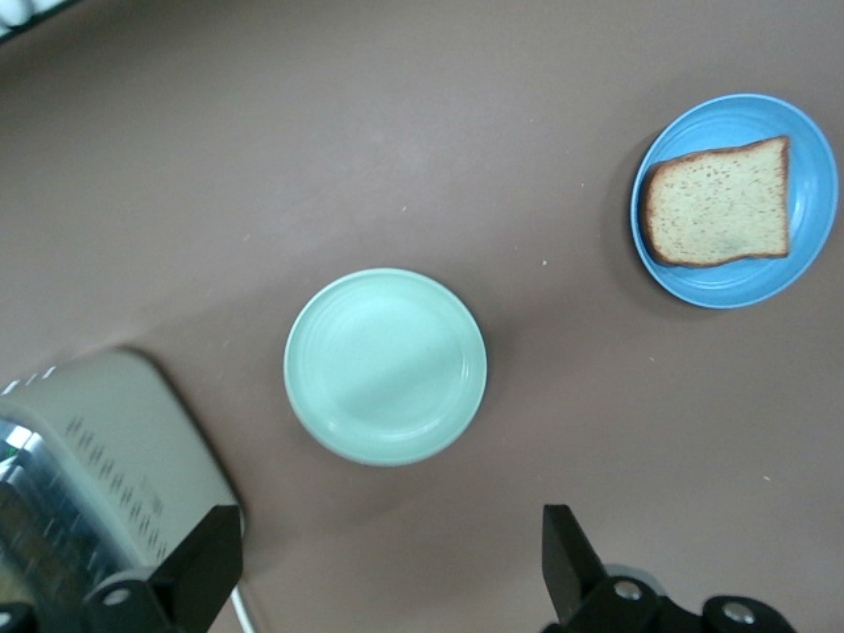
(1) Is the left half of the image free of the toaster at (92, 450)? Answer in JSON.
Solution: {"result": "no"}
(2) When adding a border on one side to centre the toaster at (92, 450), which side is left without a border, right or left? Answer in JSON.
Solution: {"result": "right"}
